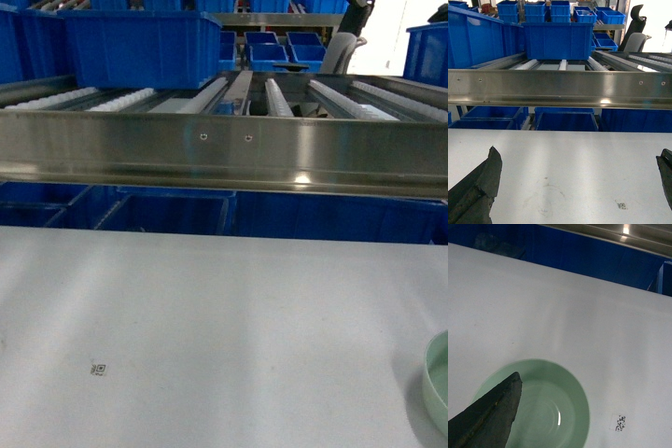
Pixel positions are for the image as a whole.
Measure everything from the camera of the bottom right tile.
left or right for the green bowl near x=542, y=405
Left
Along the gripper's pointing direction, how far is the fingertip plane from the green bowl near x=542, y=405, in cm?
8.6 centimeters
